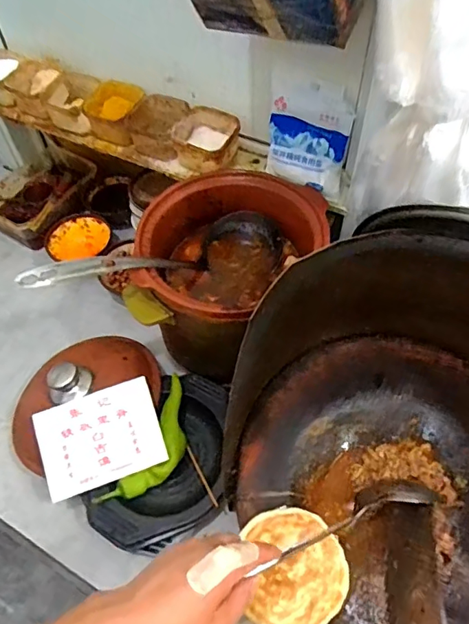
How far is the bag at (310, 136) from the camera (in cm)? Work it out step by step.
Endpoints: (320, 81), (299, 184)
Real size ≈ 13.8 cm
Apparent size = √((320 - 299)² + (184 - 81)²) = 105 px
Focal length ≈ 490 px
Depth = focal length × real size / apparent size = 490 × 13.8 / 105 = 64.4 cm
